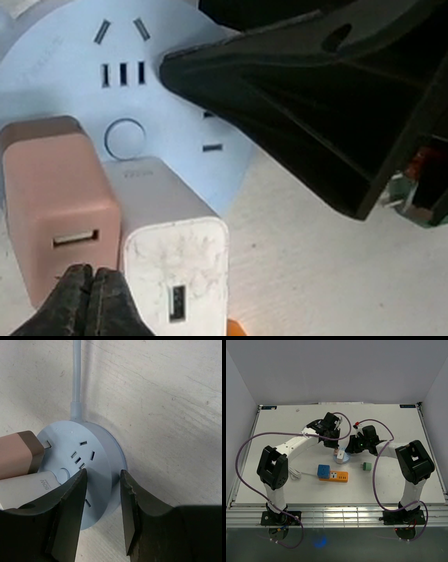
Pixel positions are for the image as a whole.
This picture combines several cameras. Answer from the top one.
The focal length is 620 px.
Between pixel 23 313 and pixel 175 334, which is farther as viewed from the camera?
pixel 23 313

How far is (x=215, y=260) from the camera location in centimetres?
17.6

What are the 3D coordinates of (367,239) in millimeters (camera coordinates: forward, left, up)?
(311, -68, -35)

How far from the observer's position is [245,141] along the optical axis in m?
0.235

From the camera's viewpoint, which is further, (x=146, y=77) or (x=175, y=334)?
(x=146, y=77)

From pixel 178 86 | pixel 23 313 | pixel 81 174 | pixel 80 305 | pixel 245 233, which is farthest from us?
pixel 245 233

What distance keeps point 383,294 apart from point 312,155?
0.518ft

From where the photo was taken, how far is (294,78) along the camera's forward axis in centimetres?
17.5

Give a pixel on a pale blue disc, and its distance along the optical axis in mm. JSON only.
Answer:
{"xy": [78, 67], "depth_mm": 200}

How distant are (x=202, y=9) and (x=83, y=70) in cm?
5.1

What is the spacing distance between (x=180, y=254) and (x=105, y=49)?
75 millimetres

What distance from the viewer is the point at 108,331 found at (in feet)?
0.319

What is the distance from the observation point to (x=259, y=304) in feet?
0.979

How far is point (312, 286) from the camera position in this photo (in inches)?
12.10

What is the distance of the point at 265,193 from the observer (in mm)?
279

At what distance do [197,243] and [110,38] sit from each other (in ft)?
0.249

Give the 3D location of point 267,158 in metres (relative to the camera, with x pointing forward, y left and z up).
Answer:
(0.274, -0.018, 0.004)

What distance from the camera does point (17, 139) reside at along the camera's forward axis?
0.176m
